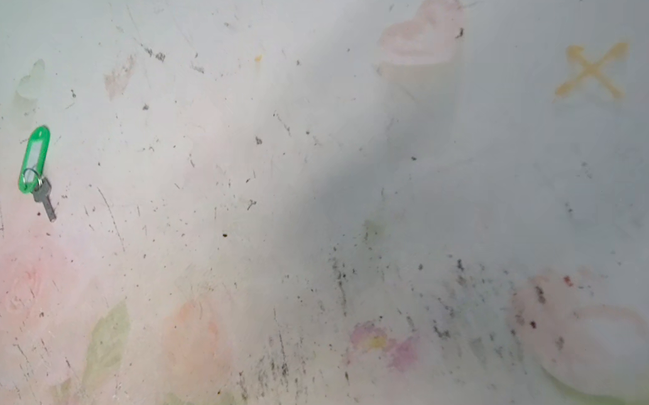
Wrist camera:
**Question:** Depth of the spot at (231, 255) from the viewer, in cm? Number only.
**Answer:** 21.0

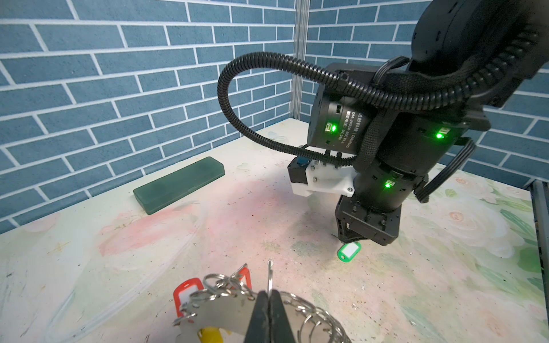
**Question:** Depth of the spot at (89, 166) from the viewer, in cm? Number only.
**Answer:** 44.4

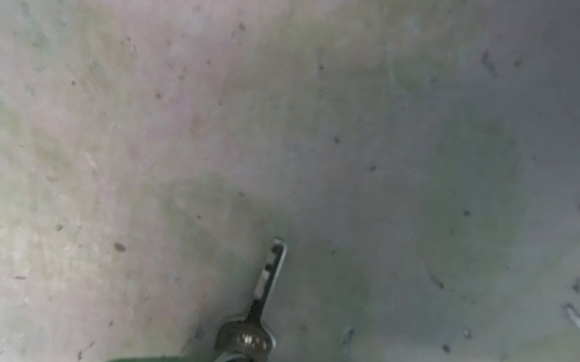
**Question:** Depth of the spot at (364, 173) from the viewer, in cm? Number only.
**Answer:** 9.8

